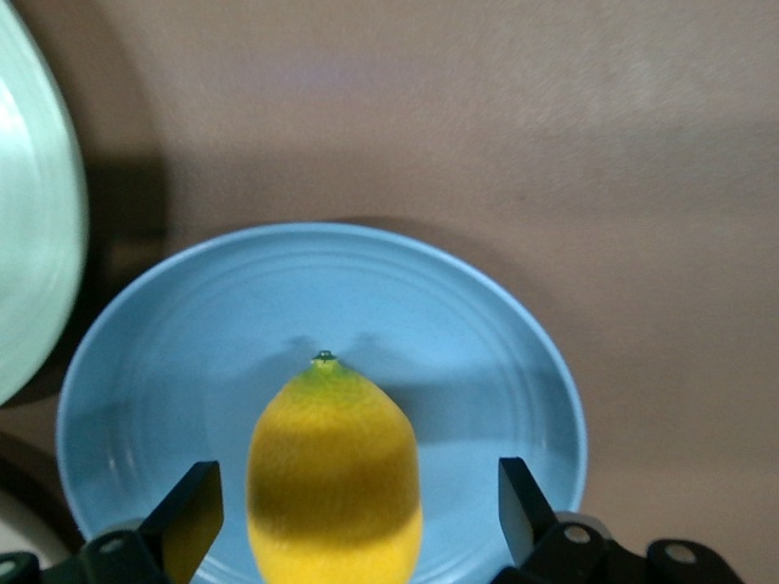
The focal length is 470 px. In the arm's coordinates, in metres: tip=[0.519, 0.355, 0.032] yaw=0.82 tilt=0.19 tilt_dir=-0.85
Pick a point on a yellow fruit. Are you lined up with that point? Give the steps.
Yellow fruit: at (334, 510)
Spot straight below the gripper: (361, 465)
Offset right in the picture ~ -0.006 m
Offset up in the picture ~ 0.004 m
Picture right, in the arm's axes = (cos(yaw), sin(yaw)) = (cos(0.82), sin(0.82)) = (0.682, 0.731)
Picture up, in the arm's axes = (-sin(yaw), cos(yaw)) = (-0.731, 0.682)
Move = offset right * picture right + offset up * picture up = -0.006 * (0.682, 0.731) + 0.004 * (-0.731, 0.682) = (-0.007, -0.002) m
New position = tip + move = (0.519, 0.355) + (-0.007, -0.002) = (0.512, 0.353) m
Distance to move = sqrt((-0.007)**2 + (-0.002)**2) = 0.007 m
Lined up (within 0.02 m)? 0.007 < 0.02, so yes
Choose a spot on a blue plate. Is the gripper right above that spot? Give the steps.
Blue plate: at (177, 370)
Spot straight below the gripper: (361, 465)
Offset right in the picture ~ -0.072 m
Offset up in the picture ~ 0.024 m
Picture right, in the arm's axes = (cos(yaw), sin(yaw)) = (cos(0.82), sin(0.82)) = (0.682, 0.731)
Picture up, in the arm's axes = (-sin(yaw), cos(yaw)) = (-0.731, 0.682)
Move = offset right * picture right + offset up * picture up = -0.072 * (0.682, 0.731) + 0.024 * (-0.731, 0.682) = (-0.067, -0.036) m
New position = tip + move = (0.519, 0.355) + (-0.067, -0.036) = (0.452, 0.319) m
Distance to move = sqrt((-0.067)**2 + (-0.036)**2) = 0.076 m
Lined up (within 0.02 m)? 0.076 >= 0.02, so no
